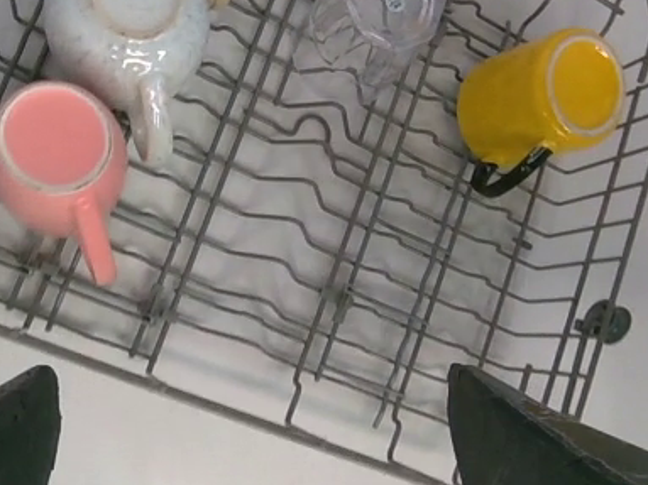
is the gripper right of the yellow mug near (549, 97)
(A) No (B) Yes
A
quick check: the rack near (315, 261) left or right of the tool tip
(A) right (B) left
A
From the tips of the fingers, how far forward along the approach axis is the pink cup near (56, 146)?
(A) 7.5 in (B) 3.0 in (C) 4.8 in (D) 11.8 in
A
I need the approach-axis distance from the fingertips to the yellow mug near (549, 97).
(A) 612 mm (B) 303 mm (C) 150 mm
B
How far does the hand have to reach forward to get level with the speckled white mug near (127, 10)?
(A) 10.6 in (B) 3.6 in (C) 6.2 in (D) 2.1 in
A
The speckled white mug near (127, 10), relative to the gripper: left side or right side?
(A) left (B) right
A
